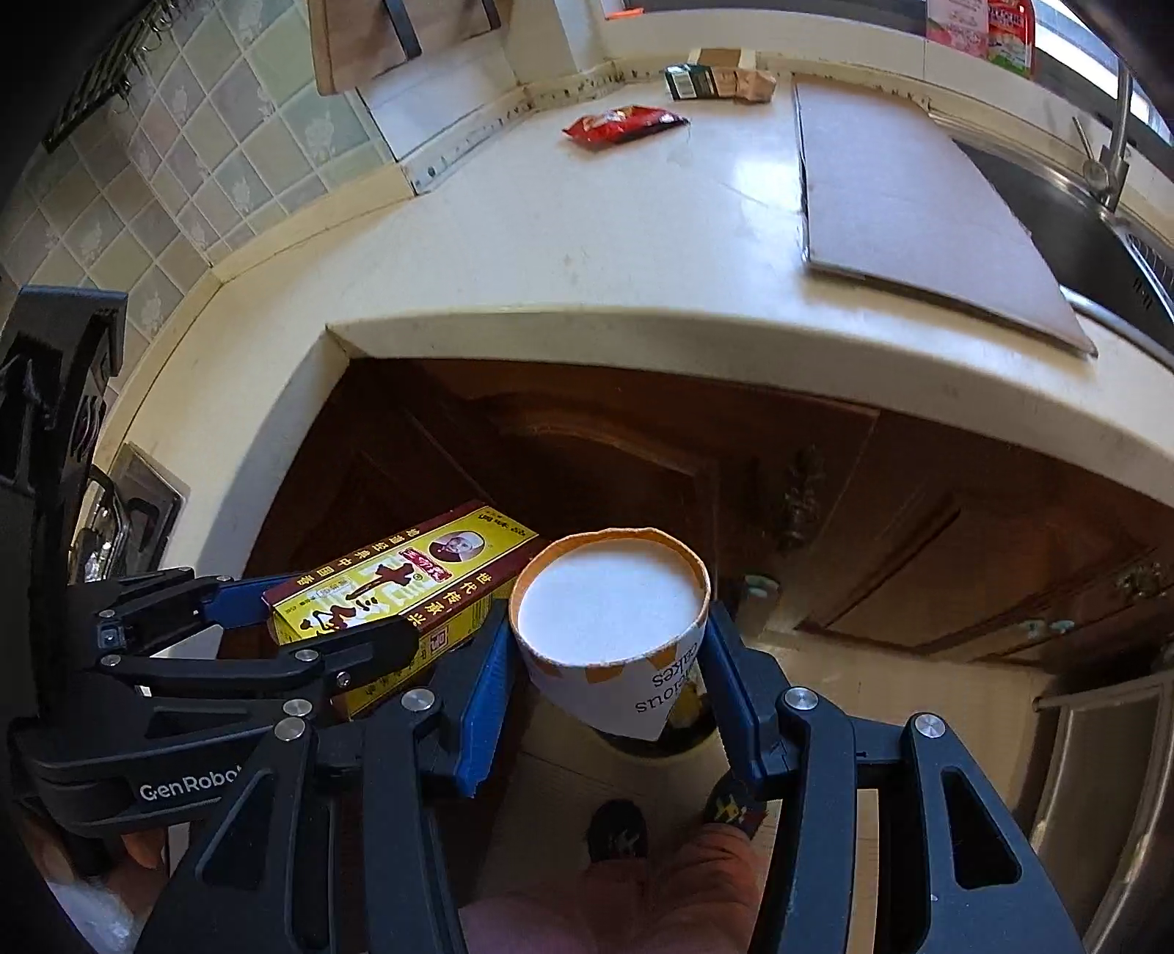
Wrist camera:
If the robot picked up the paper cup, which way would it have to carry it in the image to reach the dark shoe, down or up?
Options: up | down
down
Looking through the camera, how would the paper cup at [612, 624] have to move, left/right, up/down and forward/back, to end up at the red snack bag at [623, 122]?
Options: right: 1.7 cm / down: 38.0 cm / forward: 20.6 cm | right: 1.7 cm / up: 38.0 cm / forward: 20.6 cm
right: 1.7 cm / up: 38.0 cm / forward: 20.6 cm
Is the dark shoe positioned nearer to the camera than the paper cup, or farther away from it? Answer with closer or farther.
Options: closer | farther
farther
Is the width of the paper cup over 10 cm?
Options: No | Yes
No
